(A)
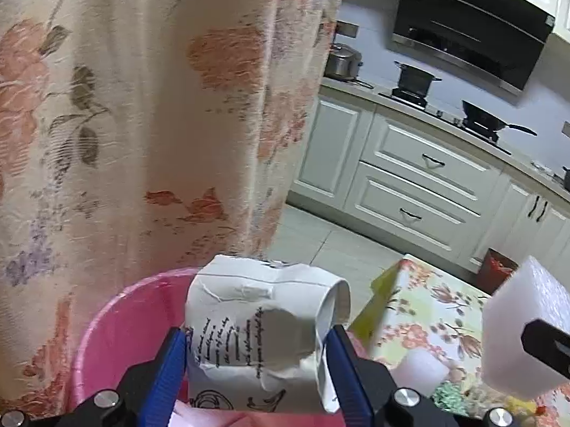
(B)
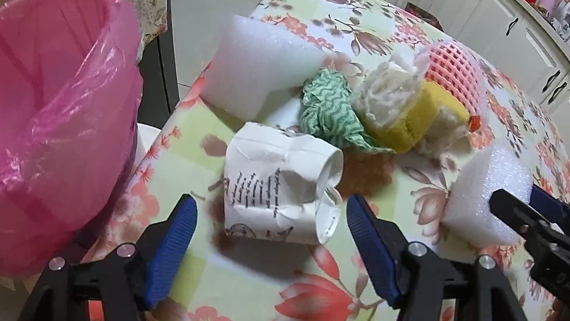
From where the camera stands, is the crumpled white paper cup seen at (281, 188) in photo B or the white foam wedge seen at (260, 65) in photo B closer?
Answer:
Should be the crumpled white paper cup.
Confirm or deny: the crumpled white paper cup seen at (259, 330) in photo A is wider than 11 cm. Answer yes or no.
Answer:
No
